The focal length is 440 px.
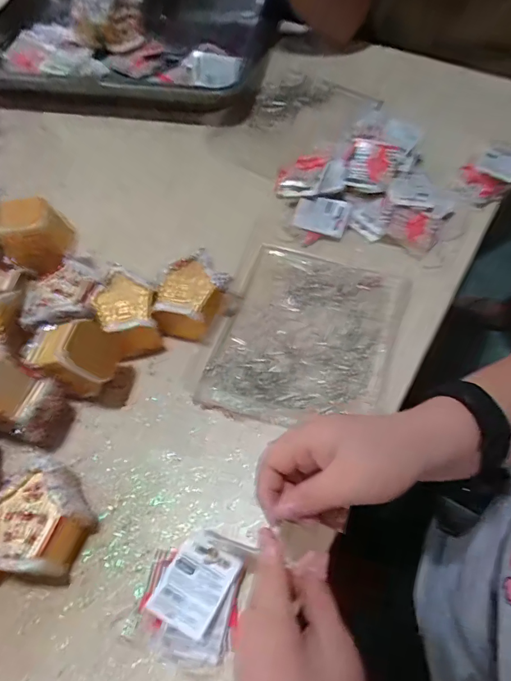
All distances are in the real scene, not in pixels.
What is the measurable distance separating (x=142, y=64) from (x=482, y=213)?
54.0 cm

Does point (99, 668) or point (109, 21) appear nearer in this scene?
point (99, 668)

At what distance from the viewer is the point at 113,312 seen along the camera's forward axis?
42.3 cm

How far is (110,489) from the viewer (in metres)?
0.37

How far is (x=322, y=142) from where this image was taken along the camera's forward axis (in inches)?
21.33

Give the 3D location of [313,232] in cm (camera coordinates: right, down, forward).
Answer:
(6.6, -12.1, 51.1)

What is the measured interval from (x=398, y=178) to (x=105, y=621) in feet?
1.75

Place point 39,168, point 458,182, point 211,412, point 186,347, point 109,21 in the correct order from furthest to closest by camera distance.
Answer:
point 109,21, point 39,168, point 458,182, point 186,347, point 211,412

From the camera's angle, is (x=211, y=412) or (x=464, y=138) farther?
(x=464, y=138)

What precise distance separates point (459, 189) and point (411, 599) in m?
0.46

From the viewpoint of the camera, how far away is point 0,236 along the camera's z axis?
1.442ft

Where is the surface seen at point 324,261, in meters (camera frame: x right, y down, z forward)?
(0.077, -0.086, 0.494)

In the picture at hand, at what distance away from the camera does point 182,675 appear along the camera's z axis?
0.29 m

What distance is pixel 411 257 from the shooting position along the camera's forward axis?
1.602 ft

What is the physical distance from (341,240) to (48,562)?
1.364ft

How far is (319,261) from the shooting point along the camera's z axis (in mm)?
494

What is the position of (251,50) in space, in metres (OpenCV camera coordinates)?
(-0.005, -0.485, 0.787)

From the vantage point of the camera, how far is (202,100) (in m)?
0.63

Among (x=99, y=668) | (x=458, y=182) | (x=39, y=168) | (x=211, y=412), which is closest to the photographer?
(x=99, y=668)

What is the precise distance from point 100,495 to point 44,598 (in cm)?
8.2

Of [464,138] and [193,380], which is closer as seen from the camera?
[193,380]

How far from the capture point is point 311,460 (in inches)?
10.62

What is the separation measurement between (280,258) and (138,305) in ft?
0.55
